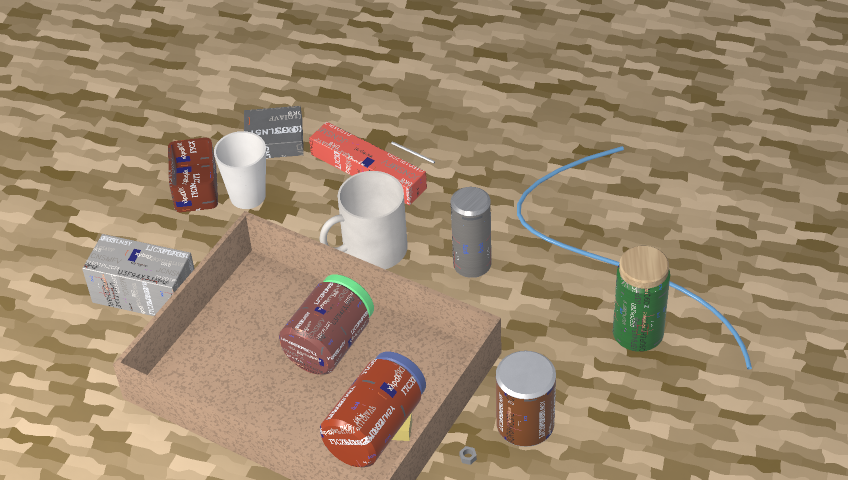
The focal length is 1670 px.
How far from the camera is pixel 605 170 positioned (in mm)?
2424

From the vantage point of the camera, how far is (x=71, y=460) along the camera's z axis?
212.4 centimetres

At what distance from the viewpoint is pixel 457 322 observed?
2.201 m

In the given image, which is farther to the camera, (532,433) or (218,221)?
(218,221)

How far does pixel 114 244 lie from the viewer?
2267 millimetres

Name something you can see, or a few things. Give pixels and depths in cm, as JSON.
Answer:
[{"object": "box", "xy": [365, 158], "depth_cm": 240.8}]

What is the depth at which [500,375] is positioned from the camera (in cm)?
204.9

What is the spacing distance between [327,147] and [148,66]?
37.1 cm

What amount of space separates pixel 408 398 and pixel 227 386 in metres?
0.264

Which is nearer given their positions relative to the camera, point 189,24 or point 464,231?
point 464,231

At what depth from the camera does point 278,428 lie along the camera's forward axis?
7.023 ft

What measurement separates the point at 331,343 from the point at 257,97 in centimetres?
55.9

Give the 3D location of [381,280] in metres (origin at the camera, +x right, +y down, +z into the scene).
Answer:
(-0.057, 0.054, 2.227)

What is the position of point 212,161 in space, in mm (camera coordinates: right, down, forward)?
(-303, -113, 2396)

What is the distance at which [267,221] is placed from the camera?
228.2 cm

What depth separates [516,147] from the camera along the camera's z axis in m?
2.462

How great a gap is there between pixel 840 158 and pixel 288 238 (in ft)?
2.658

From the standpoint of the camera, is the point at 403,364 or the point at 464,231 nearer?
the point at 403,364
